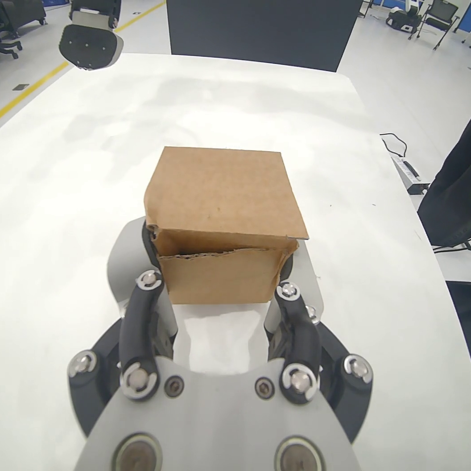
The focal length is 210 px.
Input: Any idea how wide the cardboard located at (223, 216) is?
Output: About 73 mm
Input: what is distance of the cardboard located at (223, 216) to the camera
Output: About 102 mm
